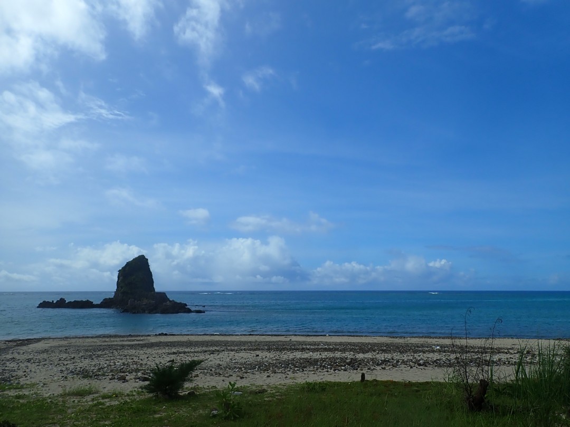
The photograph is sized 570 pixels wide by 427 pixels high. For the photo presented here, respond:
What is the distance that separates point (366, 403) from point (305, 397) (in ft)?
6.79

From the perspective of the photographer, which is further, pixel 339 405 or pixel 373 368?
pixel 373 368

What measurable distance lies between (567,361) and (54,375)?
21.4 metres

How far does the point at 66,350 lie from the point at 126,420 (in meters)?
24.4

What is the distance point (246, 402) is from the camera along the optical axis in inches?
489

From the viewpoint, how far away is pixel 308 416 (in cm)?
1034

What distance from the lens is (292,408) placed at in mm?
11156

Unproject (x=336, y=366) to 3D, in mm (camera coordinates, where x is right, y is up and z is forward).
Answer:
(2805, -8328, 21500)

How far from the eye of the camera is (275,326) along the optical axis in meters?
56.9

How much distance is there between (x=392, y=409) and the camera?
1067 centimetres

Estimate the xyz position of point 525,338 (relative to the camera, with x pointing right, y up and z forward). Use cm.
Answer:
(2432, -1263, 3991)

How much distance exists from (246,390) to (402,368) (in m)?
10.0

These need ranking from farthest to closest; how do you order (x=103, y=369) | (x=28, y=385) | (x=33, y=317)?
1. (x=33, y=317)
2. (x=103, y=369)
3. (x=28, y=385)

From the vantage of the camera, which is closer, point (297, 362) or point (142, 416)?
point (142, 416)

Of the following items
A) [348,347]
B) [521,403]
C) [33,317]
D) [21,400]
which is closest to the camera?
[521,403]

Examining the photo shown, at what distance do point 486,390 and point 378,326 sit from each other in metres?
46.6

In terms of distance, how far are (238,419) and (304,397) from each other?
2873 mm

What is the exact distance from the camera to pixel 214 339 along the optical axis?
3922 cm

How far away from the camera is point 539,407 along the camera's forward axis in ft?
29.7

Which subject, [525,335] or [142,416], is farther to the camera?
[525,335]

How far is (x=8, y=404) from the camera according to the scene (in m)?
12.7

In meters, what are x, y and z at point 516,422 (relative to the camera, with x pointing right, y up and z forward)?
(5.45, -4.92, 9.27)

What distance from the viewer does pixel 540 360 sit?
10.1 m
